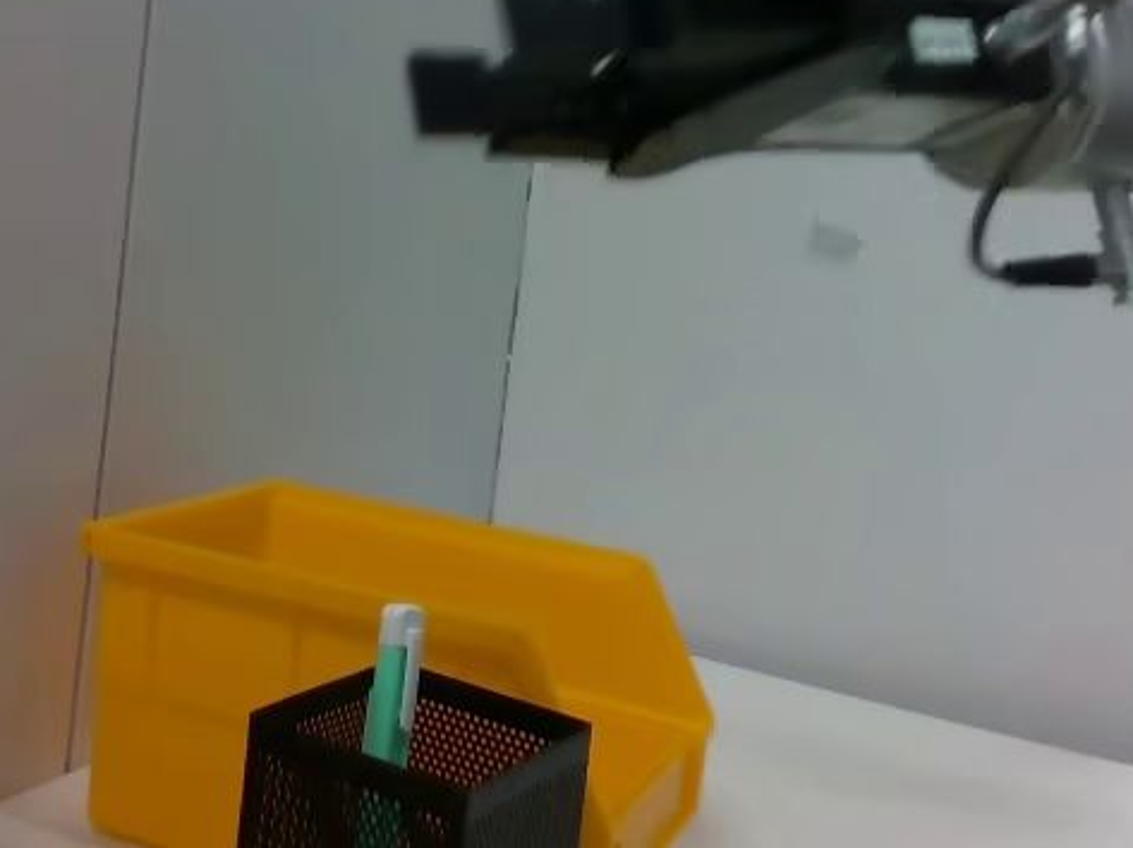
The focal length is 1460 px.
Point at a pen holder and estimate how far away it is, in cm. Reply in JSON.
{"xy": [492, 782], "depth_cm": 37.7}
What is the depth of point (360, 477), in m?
0.81
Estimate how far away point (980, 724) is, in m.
0.86
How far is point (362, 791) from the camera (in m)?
0.39
